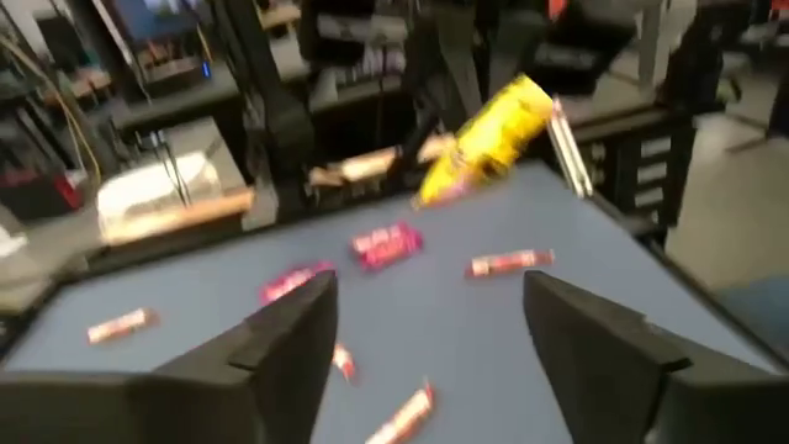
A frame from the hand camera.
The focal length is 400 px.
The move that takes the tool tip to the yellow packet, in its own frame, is 3.2 cm right, 4.1 cm up and 5.8 cm forward.
